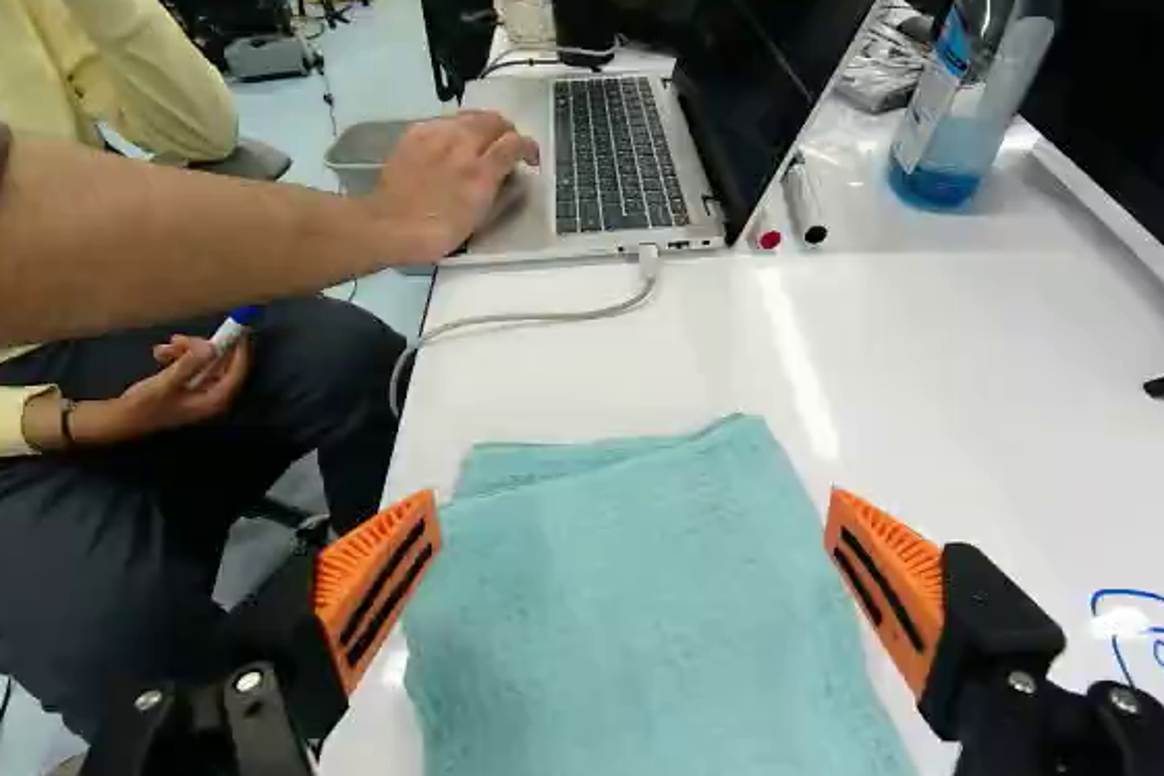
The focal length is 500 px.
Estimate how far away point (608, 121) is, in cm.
48.3
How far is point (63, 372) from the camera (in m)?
0.49
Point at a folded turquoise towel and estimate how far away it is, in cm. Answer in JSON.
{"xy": [629, 644], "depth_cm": 20.1}
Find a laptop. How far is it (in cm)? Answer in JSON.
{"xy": [617, 158], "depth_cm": 44.0}
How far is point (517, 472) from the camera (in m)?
0.26
